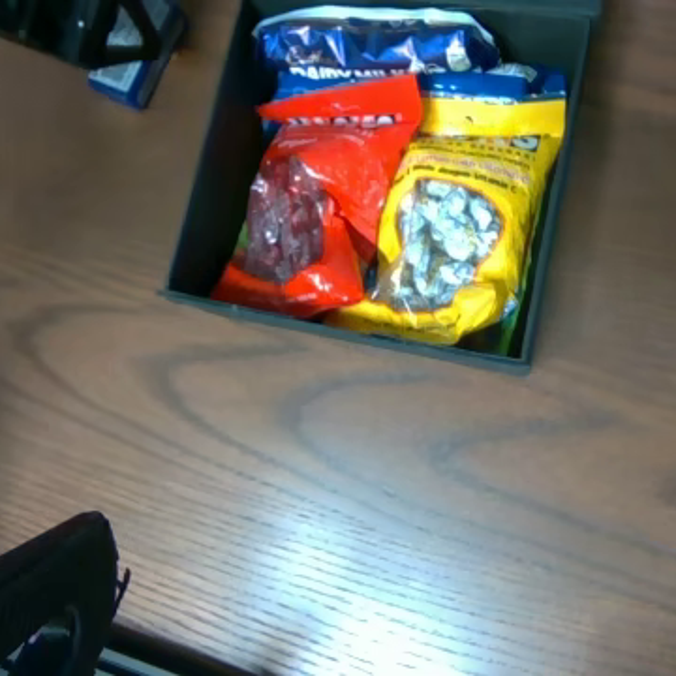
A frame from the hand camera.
Give your best guess for how wide the yellow packet is. Answer: Somewhere near 0.081 m.
how long is the yellow packet actually, not in the image Answer: It comes to about 0.141 m.
If I'm looking through this camera, how far away is the yellow packet? Answer: That's 0.320 m.
What is the depth value of the container? Answer: 0.317 m, roughly.
Measure how far the container at (541, 30) and the yellow packet at (470, 184) are from each other. Answer: It's about 0.088 m.
